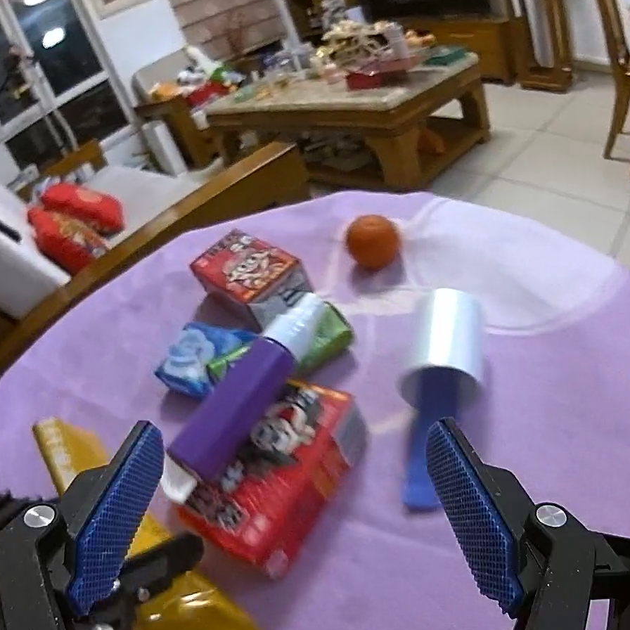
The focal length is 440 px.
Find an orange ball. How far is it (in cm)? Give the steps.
Pixel: (370, 239)
Edge pixels: (357, 219), (390, 263)
Apparent size = √((390 − 357)² + (263 − 219)²) = 55 px
True size ≈ 3.8 cm
Distance = focal length × true size ÷ apparent size = 440 × 3.8 ÷ 55 = 30.4 cm
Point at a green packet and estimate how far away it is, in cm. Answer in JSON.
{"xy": [335, 335], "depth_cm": 24.2}
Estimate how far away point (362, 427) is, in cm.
20.1
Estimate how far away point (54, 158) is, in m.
2.941
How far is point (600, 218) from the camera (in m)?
1.289
